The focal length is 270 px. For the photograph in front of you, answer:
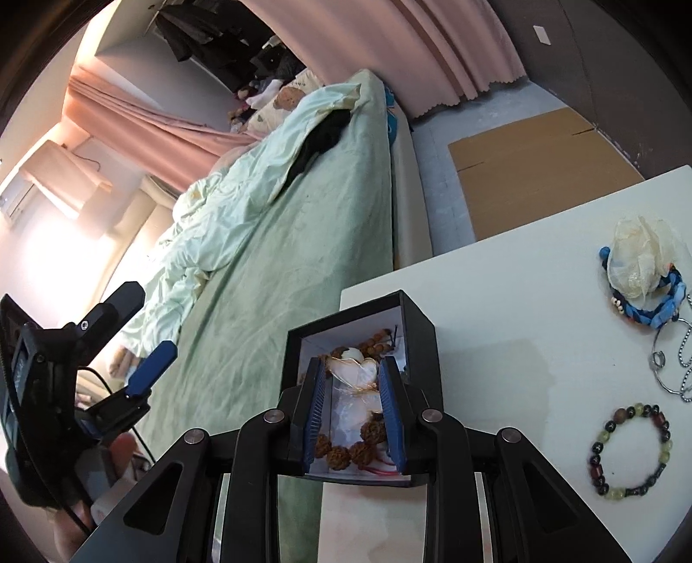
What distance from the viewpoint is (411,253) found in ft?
1.688

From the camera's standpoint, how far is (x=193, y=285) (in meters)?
0.680

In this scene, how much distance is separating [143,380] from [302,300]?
207 millimetres

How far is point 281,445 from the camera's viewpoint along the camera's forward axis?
66 mm

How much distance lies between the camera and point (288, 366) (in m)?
0.197

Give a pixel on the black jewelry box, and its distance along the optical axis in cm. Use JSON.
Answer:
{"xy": [422, 346], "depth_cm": 15.8}

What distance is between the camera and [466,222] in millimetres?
772

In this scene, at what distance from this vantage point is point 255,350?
33.8 centimetres

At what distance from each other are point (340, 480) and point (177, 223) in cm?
144.8

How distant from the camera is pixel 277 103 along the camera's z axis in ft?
4.170

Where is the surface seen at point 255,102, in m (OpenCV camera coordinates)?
(-0.596, -1.230, 1.269)

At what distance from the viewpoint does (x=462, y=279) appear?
202 millimetres

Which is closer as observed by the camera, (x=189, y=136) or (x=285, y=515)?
(x=285, y=515)

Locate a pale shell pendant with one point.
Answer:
(353, 368)

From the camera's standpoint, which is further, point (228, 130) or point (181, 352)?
point (228, 130)

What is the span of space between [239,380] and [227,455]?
298 millimetres

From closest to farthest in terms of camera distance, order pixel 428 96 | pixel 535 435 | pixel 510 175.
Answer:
pixel 535 435
pixel 510 175
pixel 428 96

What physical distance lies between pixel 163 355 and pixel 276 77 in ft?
5.918

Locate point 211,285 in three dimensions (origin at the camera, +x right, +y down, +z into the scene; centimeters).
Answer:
(-36.3, -3.2, 63.4)
